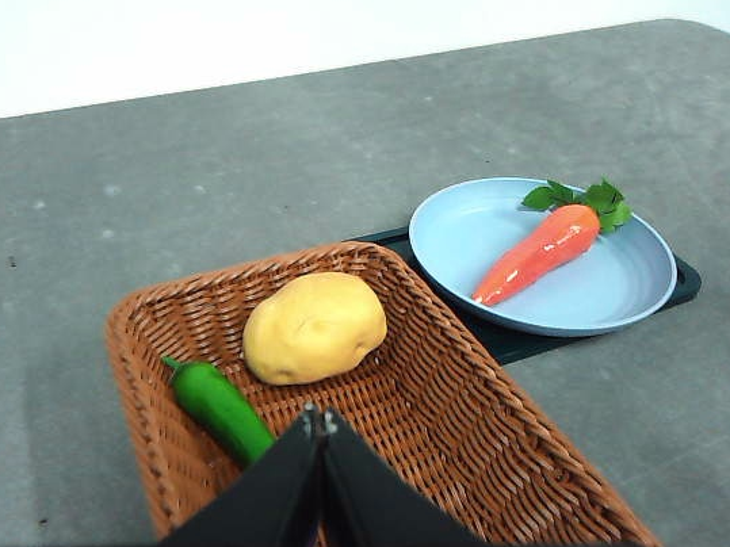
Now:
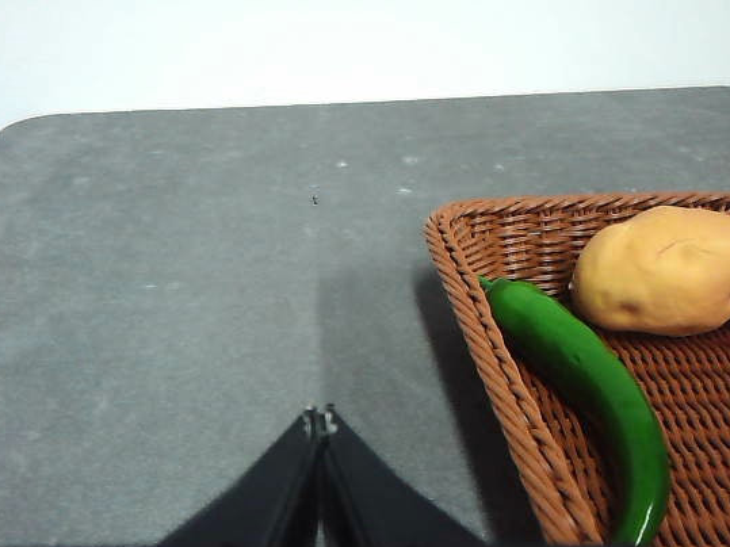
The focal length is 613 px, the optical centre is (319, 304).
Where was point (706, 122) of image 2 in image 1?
[377, 108]
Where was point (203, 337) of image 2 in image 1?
out of view
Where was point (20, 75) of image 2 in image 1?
out of view
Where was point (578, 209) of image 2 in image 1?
[244, 278]
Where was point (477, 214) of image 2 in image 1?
[156, 302]
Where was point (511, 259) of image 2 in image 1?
[197, 330]
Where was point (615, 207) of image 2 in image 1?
[274, 271]
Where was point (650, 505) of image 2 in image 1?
out of view
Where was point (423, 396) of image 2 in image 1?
[130, 486]
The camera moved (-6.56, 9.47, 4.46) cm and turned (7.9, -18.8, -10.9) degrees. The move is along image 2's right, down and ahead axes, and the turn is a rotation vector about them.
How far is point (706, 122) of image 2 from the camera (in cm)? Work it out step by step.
Match in image 1: (377, 108)
Lens distortion: small
Corrected for the turn = (377, 108) rotated by (-7.9, 18.8, 10.9) degrees = (620, 219)
Shift in y = 219 - 122 = 97 px
Pixels from centre = 219 - 304 = -85 px
Depth = (focal length * move down - pixels from centre * move ahead) / shift = (613 * 9.47 - (-85) * 4.46) / 97 = (5805.11 - (-379.1)) / 97 = 6184.21 / 97 = 63.8 cm
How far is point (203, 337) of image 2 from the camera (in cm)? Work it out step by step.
Match in image 1: out of view, so can't triangulate
Depth ~ 35.3 cm
